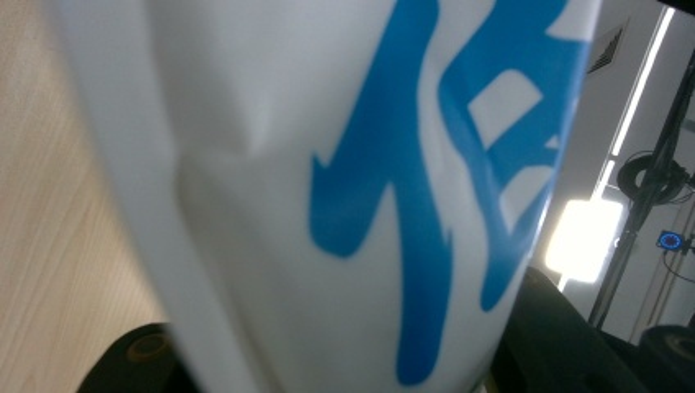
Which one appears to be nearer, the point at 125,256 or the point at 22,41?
the point at 22,41

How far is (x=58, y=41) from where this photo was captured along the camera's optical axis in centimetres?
14.2

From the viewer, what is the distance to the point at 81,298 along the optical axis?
0.684 feet

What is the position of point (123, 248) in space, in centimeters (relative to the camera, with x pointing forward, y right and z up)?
(23.5, -14.8, -3.4)

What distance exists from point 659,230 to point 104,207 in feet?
6.728

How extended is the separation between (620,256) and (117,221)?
1957mm

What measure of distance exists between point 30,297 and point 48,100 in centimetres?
9.6

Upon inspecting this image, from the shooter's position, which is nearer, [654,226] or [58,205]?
[58,205]

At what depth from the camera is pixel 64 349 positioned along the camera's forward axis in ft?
0.685

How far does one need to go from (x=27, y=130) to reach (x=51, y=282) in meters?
0.084

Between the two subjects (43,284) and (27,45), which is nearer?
(27,45)

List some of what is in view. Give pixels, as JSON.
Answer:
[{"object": "pouch", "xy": [345, 189]}]

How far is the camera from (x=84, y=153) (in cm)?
17.4

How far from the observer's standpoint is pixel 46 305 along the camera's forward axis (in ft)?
0.599

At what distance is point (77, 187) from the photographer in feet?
0.583

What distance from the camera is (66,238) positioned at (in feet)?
0.594

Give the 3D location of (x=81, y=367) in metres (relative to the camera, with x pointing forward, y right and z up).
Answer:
(0.231, -0.174, -0.112)

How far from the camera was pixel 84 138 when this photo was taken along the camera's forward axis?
17.2 cm
